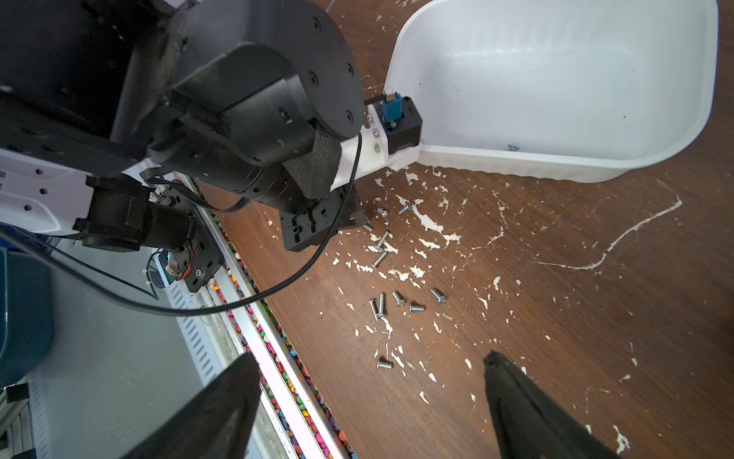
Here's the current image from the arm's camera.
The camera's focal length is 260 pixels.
**What's the left-right and up-down distance between where the gripper is pointing and the white storage box near (582, 82)?
(A) left 8.5 in and down 3.6 in (B) right 8.5 in and up 3.6 in (C) right 8.5 in and down 3.6 in (D) left 8.5 in and up 3.6 in**
B

**How much approach distance remains between the fingertips and the white storage box near (582, 82)?
(A) 3.4 in (B) 5.6 in (C) 9.2 in (D) 15.2 in**
C

